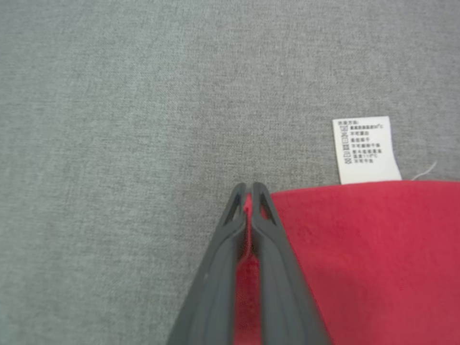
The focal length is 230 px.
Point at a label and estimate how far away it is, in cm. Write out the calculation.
Location: (365, 149)
Edges: (335, 152), (392, 147)
Apparent span = √((392 - 335)² + (152 - 147)²) = 57 px
Real span ≈ 2.5 cm
Distance from the camera = focal length · real span / apparent span = 230 · 2.5 / 57 = 10.1 cm
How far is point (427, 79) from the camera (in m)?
0.108
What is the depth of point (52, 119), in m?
0.117
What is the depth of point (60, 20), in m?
0.136
